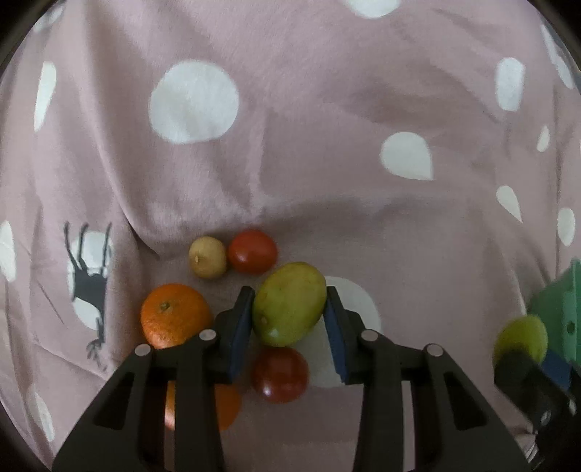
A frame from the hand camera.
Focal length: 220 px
Looking through the camera, pixel (409, 147) is about 180mm away.
The distance between the lens and pixel (300, 424) is 93mm.
Seen from the camera, pixel (251, 326) lies at a depth of 98mm.
The distance from pixel (409, 147) to pixel (300, 424) is 238mm.
The estimated distance from pixel (241, 234) to pixel (251, 326) is 52mm.
Between pixel (307, 274) and pixel (241, 234), the one more in the foreground is pixel (307, 274).
Measured from the camera, pixel (147, 169) is 111mm away.
